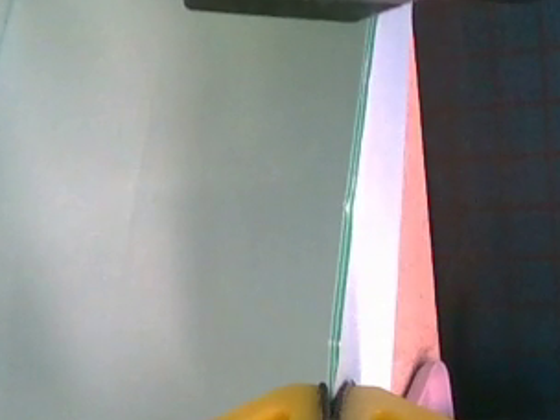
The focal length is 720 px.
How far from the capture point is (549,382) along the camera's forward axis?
54.3 cm

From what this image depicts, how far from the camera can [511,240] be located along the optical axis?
53.1 centimetres

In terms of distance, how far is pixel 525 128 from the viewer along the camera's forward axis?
0.51 meters

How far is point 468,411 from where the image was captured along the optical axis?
1.880 ft

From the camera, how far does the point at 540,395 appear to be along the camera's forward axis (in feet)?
1.80

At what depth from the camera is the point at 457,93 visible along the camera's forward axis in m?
0.52

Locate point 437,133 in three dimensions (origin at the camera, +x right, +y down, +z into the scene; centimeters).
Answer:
(11.8, -5.8, 53.4)

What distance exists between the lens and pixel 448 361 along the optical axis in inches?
22.47

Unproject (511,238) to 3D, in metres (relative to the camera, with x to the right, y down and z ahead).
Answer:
(0.172, 0.021, 0.530)

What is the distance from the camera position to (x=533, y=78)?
498mm

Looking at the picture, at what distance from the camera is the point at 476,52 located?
0.51m

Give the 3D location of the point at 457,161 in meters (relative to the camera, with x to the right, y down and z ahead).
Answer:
(0.133, -0.037, 0.533)
